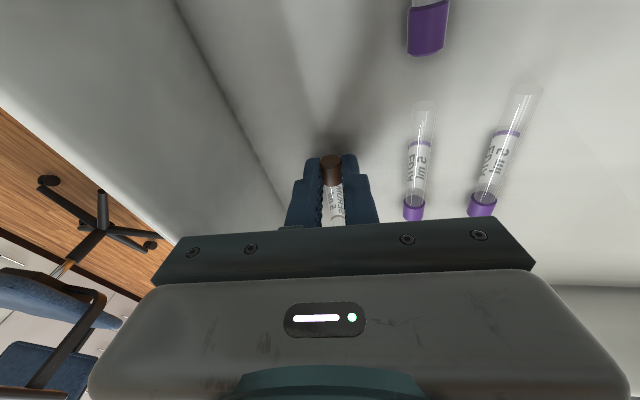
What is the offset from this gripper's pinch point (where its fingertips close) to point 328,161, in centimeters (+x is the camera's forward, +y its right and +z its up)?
(-1.2, -0.3, 0.3)

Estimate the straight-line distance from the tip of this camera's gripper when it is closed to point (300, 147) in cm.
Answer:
2.8

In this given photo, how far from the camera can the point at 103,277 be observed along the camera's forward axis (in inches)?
79.75

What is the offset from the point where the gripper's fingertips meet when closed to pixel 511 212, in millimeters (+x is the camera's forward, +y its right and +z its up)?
(18, 144, -33)

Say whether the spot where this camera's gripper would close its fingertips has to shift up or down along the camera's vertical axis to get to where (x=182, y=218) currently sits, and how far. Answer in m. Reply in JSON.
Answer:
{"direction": "down", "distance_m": 0.032}

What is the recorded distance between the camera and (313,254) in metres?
0.07

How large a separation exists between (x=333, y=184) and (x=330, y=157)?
19mm

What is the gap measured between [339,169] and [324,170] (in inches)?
0.39

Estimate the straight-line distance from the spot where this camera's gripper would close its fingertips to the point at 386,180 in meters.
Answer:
0.05

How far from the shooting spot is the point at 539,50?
0.11 metres

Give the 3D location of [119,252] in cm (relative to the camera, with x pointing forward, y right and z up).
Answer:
(152.6, -135.8, -35.6)

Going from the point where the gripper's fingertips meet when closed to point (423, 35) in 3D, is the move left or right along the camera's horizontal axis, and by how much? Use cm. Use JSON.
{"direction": "right", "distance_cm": 3.6}

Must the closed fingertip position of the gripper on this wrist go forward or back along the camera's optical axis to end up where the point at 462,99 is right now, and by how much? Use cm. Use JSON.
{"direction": "back", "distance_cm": 3.6}

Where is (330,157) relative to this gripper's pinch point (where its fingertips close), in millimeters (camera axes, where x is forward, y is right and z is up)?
(-9, -1, 6)

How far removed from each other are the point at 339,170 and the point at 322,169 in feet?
0.04

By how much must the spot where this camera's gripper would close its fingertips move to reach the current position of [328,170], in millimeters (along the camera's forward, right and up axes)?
(-15, -3, -3)

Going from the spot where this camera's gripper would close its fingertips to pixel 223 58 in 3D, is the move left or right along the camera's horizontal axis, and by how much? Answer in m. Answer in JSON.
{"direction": "left", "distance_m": 0.064}

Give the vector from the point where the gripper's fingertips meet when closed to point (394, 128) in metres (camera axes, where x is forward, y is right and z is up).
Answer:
(-0.018, 0.039, 0.023)

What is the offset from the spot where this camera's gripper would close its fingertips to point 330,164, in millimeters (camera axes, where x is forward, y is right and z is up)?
(-14, -2, 1)

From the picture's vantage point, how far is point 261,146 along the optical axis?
0.17 m
